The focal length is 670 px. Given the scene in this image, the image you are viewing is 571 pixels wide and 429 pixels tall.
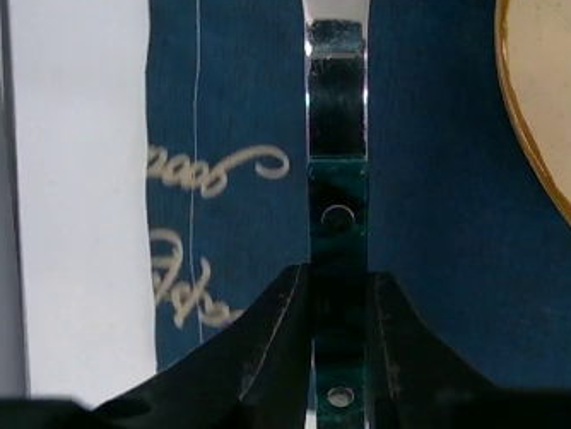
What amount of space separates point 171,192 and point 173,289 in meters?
0.039

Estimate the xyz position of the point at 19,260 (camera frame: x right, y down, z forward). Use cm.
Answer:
(-10.5, 1.8, 28.0)

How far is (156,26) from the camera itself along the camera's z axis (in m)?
0.226

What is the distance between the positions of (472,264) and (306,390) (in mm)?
104

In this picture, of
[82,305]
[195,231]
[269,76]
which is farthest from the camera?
[82,305]

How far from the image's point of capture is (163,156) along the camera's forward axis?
24.1cm

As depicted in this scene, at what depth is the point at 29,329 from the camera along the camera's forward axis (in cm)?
28.8

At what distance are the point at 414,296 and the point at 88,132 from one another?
5.13 inches

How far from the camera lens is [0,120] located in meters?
0.267

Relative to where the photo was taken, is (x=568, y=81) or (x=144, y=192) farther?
(x=144, y=192)

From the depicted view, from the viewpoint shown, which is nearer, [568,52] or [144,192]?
[568,52]

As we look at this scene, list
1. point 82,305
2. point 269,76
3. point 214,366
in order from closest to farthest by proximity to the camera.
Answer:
point 214,366, point 269,76, point 82,305

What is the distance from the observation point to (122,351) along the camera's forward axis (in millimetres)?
277

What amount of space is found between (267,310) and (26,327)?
20.3cm

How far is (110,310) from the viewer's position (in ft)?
0.893

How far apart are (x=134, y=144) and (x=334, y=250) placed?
0.131 metres

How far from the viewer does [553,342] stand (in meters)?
0.216

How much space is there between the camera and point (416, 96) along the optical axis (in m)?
0.204

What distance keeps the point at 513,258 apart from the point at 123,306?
0.150 m

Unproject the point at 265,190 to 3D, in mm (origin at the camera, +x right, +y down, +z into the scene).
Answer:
(-6, -8, 232)

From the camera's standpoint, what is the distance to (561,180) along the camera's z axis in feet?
0.582

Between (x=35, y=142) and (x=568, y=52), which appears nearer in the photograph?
(x=568, y=52)

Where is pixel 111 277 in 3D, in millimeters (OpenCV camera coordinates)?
(-66, 24, 267)
